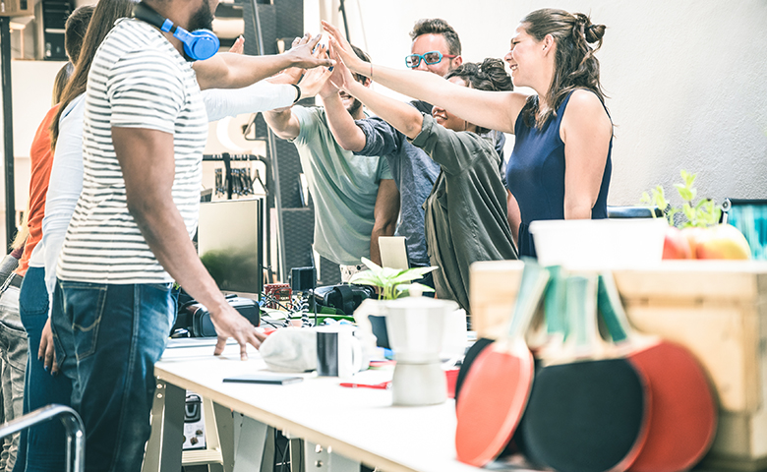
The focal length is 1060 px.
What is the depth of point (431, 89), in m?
3.111
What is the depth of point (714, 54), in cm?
346.2
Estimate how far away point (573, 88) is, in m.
2.756
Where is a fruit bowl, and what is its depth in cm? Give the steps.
Pixel: (599, 243)
Edge pixels: (535, 243), (663, 241)
Size in pixels = √((663 - 535)² + (243 - 241)²) = 128 px
Actual size ≈ 17.2 cm
Depth = focal length × actual size / size in pixels = 1060 × 17.2 / 128 = 142.4 cm
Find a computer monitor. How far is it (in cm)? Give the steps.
Pixel: (232, 243)
Edge pixels: (226, 200), (240, 293)
Size in pixels = √((240 - 226)² + (293 - 200)²) = 94 px
Actual size ≈ 28.4 cm
Depth = focal length × actual size / size in pixels = 1060 × 28.4 / 94 = 320.3 cm
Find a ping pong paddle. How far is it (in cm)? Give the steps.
Pixel: (499, 382)
Edge pixels: (471, 464), (538, 265)
Size in pixels = √((538 - 471)² + (464 - 265)²) = 210 px
Actual size ≈ 27.4 cm
Depth = focal length × actual size / size in pixels = 1060 × 27.4 / 210 = 138.3 cm
